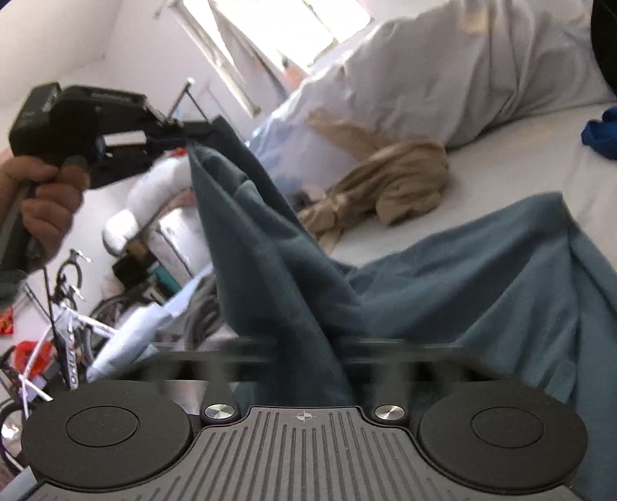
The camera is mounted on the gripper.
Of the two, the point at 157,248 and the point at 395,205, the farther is the point at 157,248.
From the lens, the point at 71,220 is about 17 centimeters away.
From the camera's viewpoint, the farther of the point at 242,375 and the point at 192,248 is the point at 192,248.
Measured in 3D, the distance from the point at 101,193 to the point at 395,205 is 229 centimeters.
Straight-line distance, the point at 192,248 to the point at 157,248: 23 centimeters.
